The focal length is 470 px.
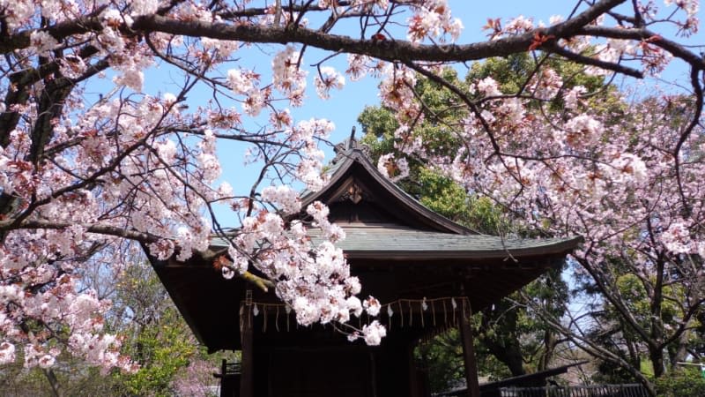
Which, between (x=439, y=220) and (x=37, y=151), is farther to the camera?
(x=439, y=220)

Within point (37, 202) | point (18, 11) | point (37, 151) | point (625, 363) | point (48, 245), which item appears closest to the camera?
point (18, 11)

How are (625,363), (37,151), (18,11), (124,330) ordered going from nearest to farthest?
1. (18,11)
2. (37,151)
3. (625,363)
4. (124,330)

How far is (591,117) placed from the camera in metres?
2.81

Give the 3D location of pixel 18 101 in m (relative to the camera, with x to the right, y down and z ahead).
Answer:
(-2.87, -0.83, 4.03)

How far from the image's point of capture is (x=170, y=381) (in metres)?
14.4

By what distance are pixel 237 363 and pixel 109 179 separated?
22.6 feet

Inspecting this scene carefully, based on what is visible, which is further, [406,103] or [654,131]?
[654,131]

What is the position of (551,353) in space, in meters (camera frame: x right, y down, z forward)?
(6.82, 5.31, 16.14)

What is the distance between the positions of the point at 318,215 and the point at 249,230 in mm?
624

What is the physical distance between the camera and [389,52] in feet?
7.70

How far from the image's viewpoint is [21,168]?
10.7 feet

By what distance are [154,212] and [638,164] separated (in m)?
3.69

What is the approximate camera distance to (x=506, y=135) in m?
3.63

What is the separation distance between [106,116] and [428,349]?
43.2ft

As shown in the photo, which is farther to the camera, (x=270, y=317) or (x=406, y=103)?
(x=270, y=317)

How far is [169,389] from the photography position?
14.9 m

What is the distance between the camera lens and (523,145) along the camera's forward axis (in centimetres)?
1241

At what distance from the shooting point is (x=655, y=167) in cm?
1042

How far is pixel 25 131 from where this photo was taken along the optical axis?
5.42 m

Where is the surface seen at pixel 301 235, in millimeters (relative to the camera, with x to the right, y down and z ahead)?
(-452, 326, 4199)

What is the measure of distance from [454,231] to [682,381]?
5.34 metres

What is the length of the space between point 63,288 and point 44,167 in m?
2.48
